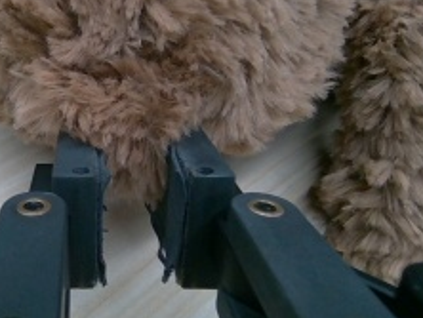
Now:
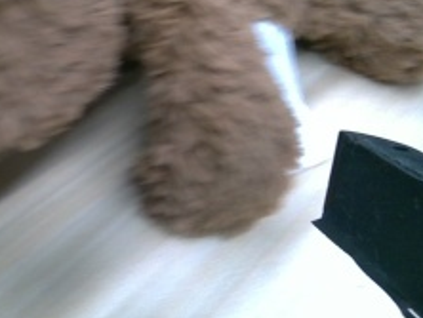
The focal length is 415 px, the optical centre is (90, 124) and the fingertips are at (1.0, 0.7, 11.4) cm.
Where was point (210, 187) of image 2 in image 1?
out of view
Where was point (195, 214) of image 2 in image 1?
[417, 255]
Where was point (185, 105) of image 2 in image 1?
out of view
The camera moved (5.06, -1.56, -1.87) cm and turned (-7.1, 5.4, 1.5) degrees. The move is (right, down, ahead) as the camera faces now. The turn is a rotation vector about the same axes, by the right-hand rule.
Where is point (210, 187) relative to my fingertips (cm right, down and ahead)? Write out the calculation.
Match in image 1: out of view, so can't triangulate
Depth ≈ 15.7 cm
Right of the camera = (x − centre x) × depth / focal length = (210 − 90) × 15.7 / 415 = 4.5 cm
Down from the camera = (y − centre y) × depth / focal length = (187 − 124) × 15.7 / 415 = 2.4 cm
Offset = (right, down, depth) − fingertips = (4.5, 2.4, 15.7) − (1.0, 0.7, 11.4) = (3.5, 1.7, 4.3) cm
Is that point where the fingertips would close? no
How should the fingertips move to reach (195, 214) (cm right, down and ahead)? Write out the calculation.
Match in image 1: (417, 255)
Lens distortion: small
With the camera's turn undone = (417, 255) rotated by (7.1, -5.4, -1.5) degrees = (352, 187)
Disparity in x = 352 − 195 = 157 px
Pixels from centre = 352 − 90 = 262 px
Depth = (focal length × move right − pixels from centre × move ahead) / disparity = (415 × 5.06 − 262 × (-1.87)) / 157 = (2099.9 − (-489.94)) / 157 = 2589.84 / 157 = 16.5 cm
Right of the camera = (x − centre x) × depth / focal length = (195 − 90) × 16.5 / 415 = 4.2 cm
Down from the camera = (y − centre y) × depth / focal length = (214 − 124) × 16.5 / 415 = 3.6 cm
Offset = (right, down, depth) − fingertips = (4.2, 3.6, 16.5) − (1.0, 0.7, 11.4) = (3.2, 2.9, 5.1) cm
Is that point where the fingertips would close? no
